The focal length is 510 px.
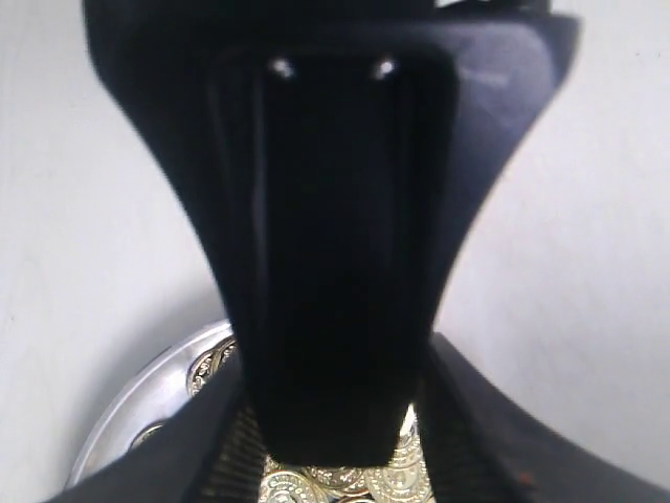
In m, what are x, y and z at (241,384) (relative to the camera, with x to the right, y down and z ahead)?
(-0.017, 0.028, 0.094)

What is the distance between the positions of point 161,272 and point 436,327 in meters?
0.146

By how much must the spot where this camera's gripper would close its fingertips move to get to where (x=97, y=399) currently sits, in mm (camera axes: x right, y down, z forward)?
(-112, 45, 124)

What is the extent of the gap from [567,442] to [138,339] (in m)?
0.223

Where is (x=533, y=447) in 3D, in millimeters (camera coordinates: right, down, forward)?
(28, 30, 72)

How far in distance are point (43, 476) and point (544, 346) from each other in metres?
0.253

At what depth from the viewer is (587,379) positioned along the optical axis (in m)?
0.278

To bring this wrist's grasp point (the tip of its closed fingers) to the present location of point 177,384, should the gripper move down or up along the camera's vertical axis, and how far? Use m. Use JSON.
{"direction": "down", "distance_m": 0.038}

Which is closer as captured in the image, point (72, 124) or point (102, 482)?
point (102, 482)

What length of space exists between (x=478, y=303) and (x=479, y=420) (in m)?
0.210

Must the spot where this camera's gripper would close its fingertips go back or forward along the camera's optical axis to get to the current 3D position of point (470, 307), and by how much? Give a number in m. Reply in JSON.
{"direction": "forward", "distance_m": 0.161}

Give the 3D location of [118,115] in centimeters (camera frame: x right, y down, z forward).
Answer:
(-11.8, -6.3, 28.5)

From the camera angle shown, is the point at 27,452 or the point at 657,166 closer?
the point at 27,452

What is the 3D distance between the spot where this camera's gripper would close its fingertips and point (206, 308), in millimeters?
157

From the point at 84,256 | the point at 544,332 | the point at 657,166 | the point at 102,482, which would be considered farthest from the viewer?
the point at 657,166

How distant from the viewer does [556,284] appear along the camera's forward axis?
0.291 metres

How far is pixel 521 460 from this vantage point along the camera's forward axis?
6.9 centimetres

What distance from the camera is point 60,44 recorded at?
29.2 centimetres

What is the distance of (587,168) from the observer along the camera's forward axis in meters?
0.315

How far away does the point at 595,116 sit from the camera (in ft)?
1.072

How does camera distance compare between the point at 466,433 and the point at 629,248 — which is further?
the point at 629,248

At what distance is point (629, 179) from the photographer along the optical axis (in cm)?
31.7

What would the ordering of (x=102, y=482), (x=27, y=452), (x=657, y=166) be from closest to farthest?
(x=102, y=482) → (x=27, y=452) → (x=657, y=166)

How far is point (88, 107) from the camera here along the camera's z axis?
28.4cm

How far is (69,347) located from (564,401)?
0.824 ft

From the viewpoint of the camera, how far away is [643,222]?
0.310 metres

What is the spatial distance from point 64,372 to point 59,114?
0.135 meters
